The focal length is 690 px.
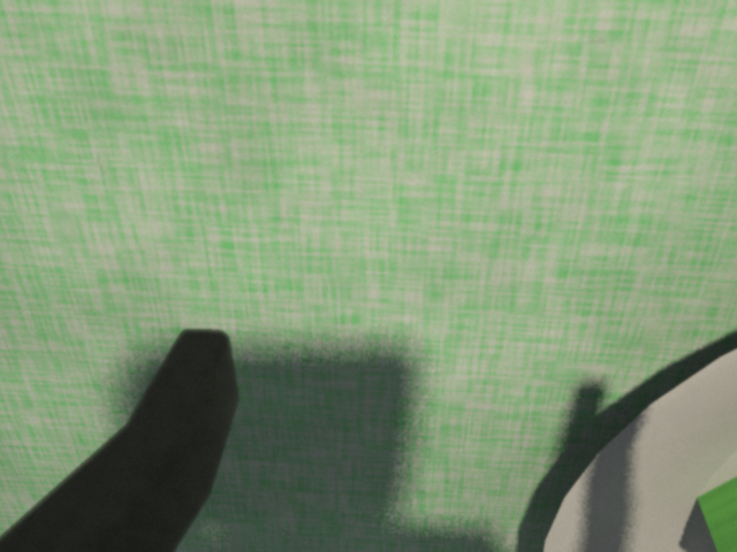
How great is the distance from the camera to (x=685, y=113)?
144 millimetres

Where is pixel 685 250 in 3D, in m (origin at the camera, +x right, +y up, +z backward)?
(0.076, 0.006, -0.163)

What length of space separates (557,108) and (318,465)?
0.131 m

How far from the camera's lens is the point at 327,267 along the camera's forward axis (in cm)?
17.4

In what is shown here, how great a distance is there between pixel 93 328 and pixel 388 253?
8.6cm

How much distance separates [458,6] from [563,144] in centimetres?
3.8

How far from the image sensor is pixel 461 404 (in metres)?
0.197

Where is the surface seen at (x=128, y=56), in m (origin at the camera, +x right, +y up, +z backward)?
(-0.051, 0.047, -0.147)

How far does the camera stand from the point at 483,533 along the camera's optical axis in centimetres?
22.9

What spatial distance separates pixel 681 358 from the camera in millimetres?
181

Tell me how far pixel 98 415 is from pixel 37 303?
0.141ft

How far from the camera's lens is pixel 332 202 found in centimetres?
16.3

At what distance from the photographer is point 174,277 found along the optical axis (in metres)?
0.180

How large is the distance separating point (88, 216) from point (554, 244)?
0.374 feet

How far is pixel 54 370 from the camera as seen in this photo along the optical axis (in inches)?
7.96

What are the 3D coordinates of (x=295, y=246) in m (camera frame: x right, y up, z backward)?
(-0.018, 0.007, -0.171)

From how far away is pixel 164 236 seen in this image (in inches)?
6.79
